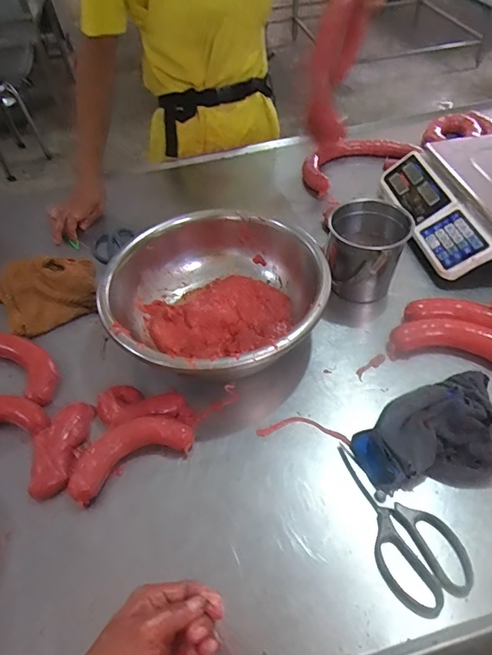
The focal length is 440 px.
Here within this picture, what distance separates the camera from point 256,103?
3.557ft

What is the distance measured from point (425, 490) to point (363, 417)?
12.4 centimetres

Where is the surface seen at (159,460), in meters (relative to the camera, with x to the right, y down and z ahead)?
(-0.116, 0.179, 0.597)

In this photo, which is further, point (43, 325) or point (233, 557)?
point (43, 325)

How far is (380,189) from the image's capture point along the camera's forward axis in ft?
3.13

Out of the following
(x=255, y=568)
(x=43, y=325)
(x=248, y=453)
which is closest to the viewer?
(x=255, y=568)

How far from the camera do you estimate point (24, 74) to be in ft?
7.53

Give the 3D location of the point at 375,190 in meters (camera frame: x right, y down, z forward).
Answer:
(0.288, -0.304, 0.983)

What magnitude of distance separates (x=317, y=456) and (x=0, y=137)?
7.527 feet

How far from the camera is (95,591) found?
51.0 centimetres

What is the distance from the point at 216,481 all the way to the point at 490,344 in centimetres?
45.4

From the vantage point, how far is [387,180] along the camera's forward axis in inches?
37.13

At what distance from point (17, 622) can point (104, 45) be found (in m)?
0.95

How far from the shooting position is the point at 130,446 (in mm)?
595

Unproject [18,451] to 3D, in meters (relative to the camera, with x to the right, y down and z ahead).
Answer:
(-0.310, 0.169, 0.603)

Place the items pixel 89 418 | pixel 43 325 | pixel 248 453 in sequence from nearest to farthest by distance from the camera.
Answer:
pixel 248 453
pixel 89 418
pixel 43 325

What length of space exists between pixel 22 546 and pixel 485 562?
1.812 ft

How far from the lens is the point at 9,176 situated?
205.1cm

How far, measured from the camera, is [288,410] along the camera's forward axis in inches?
25.67

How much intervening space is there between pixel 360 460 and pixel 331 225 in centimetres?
37.9

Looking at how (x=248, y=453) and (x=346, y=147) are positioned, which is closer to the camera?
(x=248, y=453)

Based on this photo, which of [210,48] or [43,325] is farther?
[210,48]

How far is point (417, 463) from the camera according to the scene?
0.56 m
